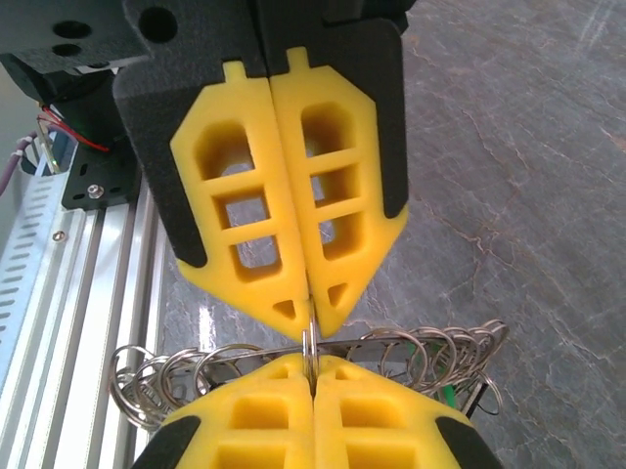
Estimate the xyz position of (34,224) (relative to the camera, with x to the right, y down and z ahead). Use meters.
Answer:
(-0.261, -0.007, 0.350)

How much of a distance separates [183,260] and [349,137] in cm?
4.4

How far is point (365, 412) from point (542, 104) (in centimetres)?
38.4

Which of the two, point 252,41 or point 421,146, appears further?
point 421,146

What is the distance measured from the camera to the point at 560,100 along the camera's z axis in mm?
359

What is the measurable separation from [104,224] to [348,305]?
317mm

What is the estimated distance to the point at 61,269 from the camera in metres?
0.318

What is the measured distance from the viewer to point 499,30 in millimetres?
430

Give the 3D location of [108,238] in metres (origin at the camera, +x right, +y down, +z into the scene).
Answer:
(-0.182, 0.007, 0.331)

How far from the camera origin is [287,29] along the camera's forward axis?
69mm

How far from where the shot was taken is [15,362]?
0.277 metres

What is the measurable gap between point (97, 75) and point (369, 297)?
306 mm

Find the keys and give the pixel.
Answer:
(451, 358)

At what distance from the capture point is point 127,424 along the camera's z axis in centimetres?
24.6

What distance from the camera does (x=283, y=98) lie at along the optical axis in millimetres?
73

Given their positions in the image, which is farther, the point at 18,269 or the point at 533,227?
the point at 18,269

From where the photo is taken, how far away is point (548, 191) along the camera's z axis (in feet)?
0.997

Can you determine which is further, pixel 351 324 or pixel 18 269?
pixel 18 269
